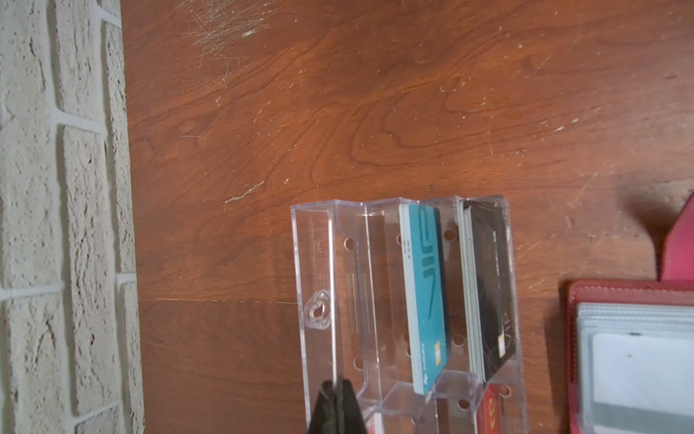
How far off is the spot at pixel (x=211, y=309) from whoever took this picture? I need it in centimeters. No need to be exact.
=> The camera sees the spot at pixel (x=211, y=309) at a depth of 28 cm.
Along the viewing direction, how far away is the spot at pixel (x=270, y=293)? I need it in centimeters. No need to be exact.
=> The z-distance from the camera to the spot at pixel (x=270, y=293) is 25 cm.
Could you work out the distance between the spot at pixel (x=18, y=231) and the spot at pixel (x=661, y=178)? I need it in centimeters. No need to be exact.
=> Measured in 3D, the distance from the spot at pixel (x=18, y=231) to the spot at pixel (x=661, y=178) is 50 cm.
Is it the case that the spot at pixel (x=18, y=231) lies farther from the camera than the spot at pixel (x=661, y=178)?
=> yes
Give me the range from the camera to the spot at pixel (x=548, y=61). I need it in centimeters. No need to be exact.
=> By my estimate, the spot at pixel (x=548, y=61) is 18 cm from the camera.
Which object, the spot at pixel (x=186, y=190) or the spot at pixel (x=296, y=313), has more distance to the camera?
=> For the spot at pixel (x=186, y=190) versus the spot at pixel (x=296, y=313), the deeper object is the spot at pixel (x=186, y=190).
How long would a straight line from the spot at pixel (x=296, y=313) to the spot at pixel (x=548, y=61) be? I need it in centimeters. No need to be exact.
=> The distance separating the spot at pixel (x=296, y=313) and the spot at pixel (x=548, y=61) is roughly 25 cm.
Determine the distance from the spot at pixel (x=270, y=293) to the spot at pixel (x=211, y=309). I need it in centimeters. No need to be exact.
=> The segment joining the spot at pixel (x=270, y=293) and the spot at pixel (x=211, y=309) has a length of 8 cm.
